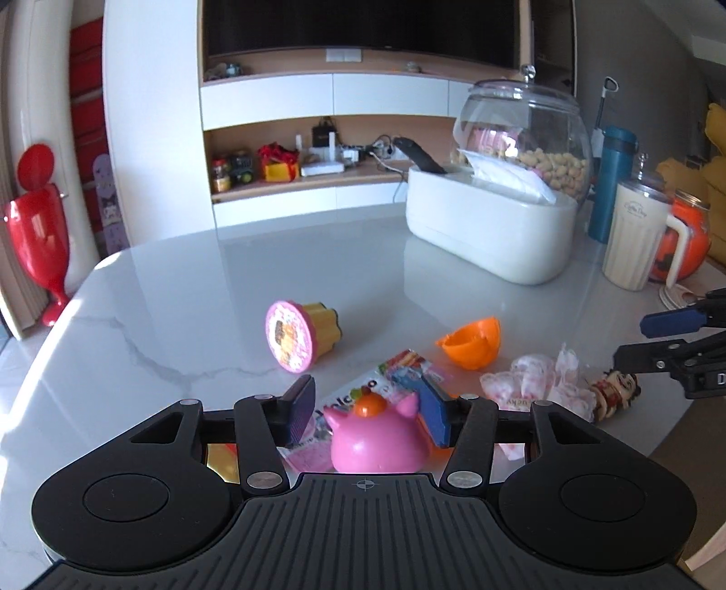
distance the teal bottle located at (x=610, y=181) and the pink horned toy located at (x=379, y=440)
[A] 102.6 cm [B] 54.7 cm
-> B
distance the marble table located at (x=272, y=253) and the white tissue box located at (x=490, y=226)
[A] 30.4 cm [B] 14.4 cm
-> A
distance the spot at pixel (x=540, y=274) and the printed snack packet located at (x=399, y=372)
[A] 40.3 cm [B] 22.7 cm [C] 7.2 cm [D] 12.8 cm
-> B
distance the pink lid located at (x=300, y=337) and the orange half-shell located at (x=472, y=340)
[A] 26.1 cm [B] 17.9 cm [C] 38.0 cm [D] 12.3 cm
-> D
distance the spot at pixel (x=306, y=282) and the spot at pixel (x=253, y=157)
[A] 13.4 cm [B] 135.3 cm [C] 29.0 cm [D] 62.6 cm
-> B
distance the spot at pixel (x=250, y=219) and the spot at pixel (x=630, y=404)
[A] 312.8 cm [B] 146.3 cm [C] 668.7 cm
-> B
